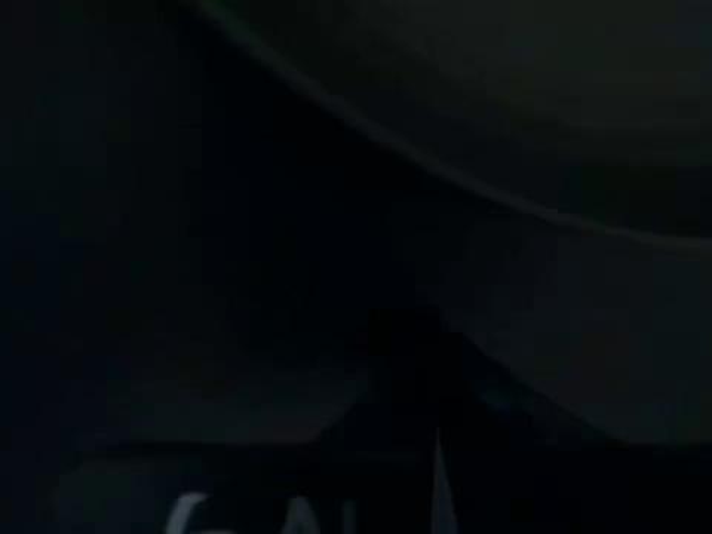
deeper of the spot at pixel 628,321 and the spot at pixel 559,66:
The spot at pixel 628,321.
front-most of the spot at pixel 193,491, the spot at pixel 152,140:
The spot at pixel 193,491.
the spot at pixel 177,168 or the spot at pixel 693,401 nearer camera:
The spot at pixel 177,168.
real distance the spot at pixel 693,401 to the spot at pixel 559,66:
104 mm.
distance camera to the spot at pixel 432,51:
92 mm.
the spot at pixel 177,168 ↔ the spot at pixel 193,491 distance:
71 mm.
